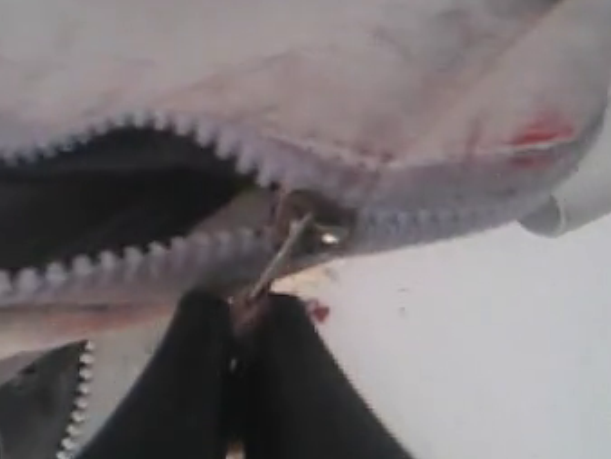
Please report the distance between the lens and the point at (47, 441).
It's 0.224 meters away.
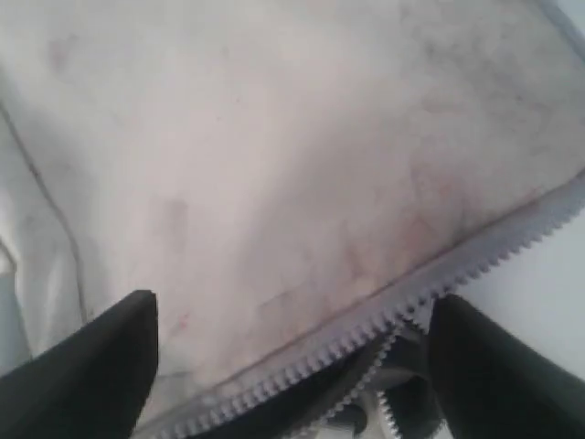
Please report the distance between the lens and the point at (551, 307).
It's 0.305 meters away.
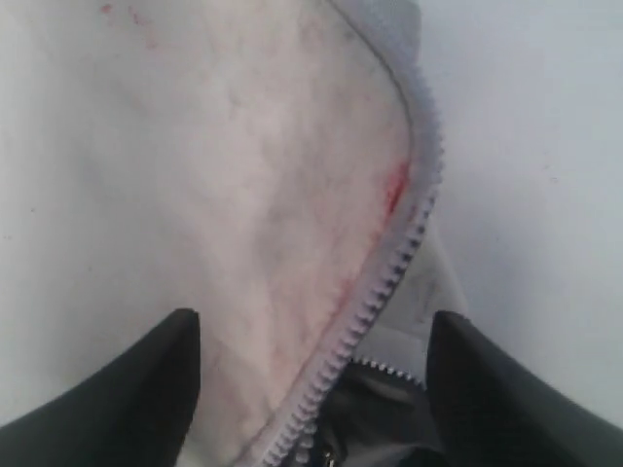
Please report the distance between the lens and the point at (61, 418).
It's 0.070 meters away.
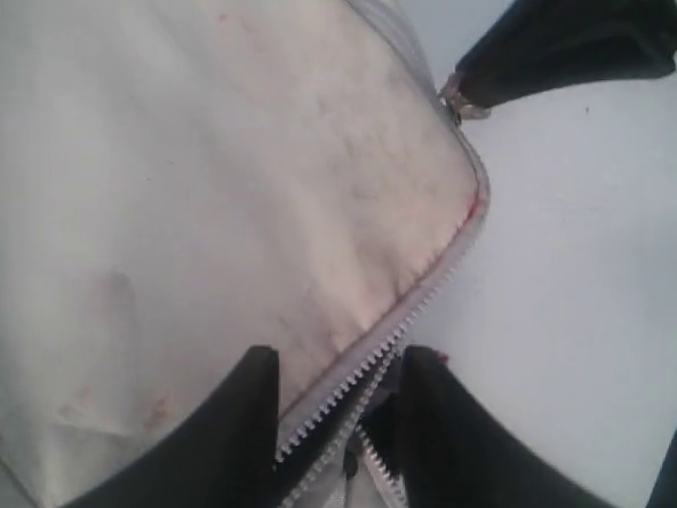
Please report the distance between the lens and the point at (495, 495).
It's 0.069 meters away.
